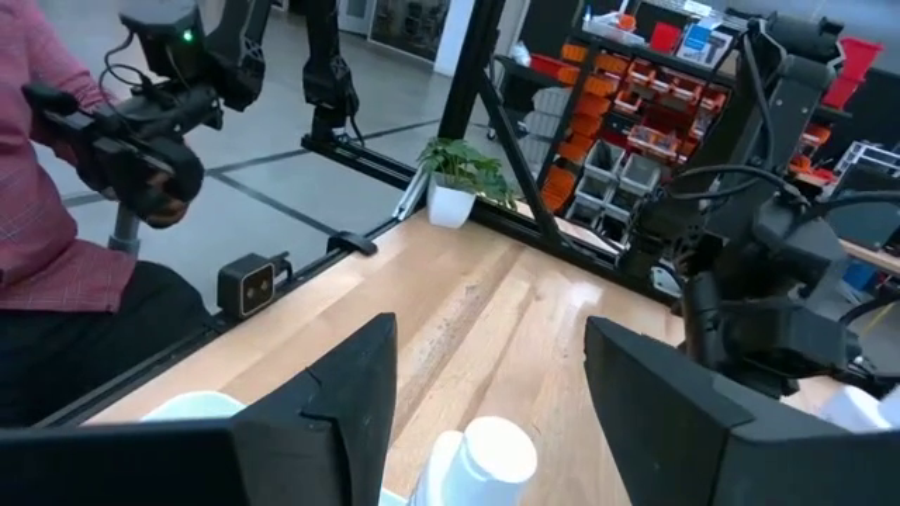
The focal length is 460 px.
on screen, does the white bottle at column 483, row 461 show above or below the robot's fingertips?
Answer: below
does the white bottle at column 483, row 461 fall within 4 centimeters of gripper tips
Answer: no
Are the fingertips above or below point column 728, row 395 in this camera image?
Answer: above
